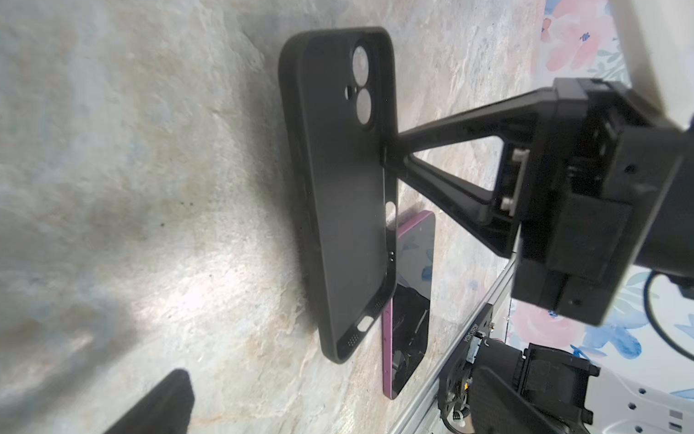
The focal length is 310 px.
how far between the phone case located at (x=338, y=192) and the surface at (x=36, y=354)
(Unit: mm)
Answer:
115 millimeters.
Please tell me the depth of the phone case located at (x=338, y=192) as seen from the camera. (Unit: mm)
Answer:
147 millimeters.
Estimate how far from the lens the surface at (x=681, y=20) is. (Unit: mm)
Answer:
99 millimeters.
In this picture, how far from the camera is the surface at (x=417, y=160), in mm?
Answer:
174 millimeters.
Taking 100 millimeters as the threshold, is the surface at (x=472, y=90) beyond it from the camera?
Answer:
Yes.
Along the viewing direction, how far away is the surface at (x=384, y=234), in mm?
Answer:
199 millimeters.
